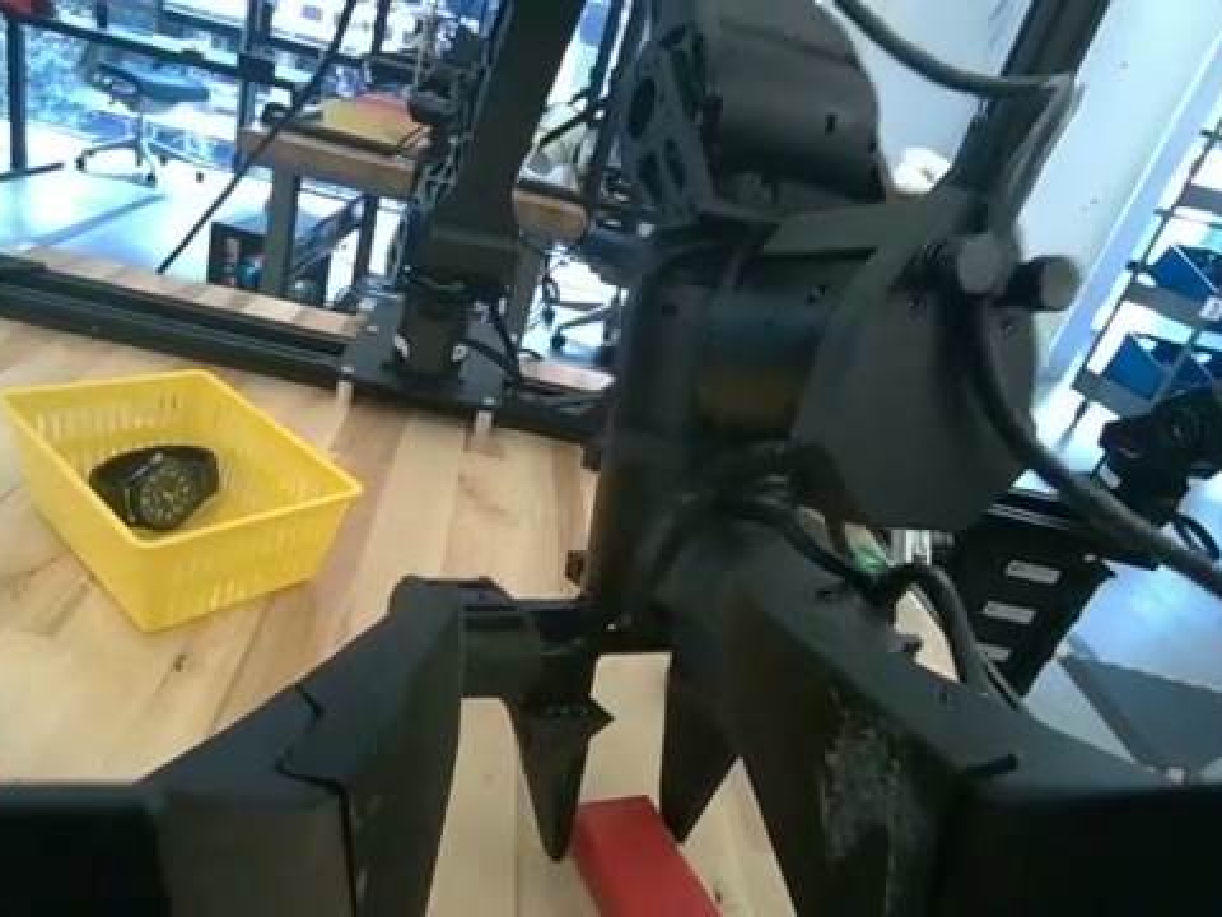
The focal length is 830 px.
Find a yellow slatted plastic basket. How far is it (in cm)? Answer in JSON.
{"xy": [250, 546], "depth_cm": 36.4}
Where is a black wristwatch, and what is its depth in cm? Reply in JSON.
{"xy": [154, 482], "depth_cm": 41.2}
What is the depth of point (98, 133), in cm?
418.2
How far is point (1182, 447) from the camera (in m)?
0.641
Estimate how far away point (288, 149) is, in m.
1.830
